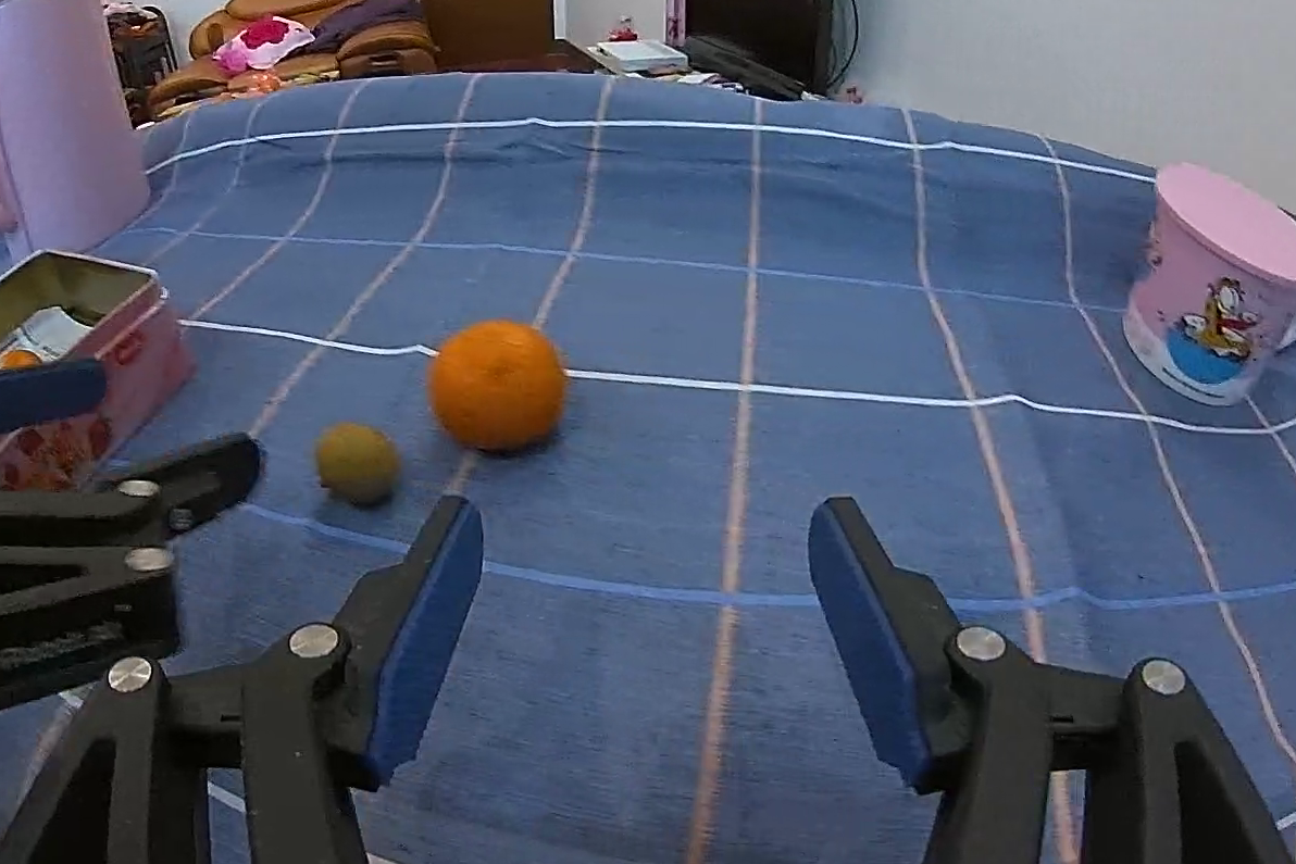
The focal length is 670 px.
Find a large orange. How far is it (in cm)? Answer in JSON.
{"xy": [498, 378], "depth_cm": 20.8}
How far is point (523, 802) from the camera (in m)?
0.12
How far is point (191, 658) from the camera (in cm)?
14.2
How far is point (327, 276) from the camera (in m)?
0.32
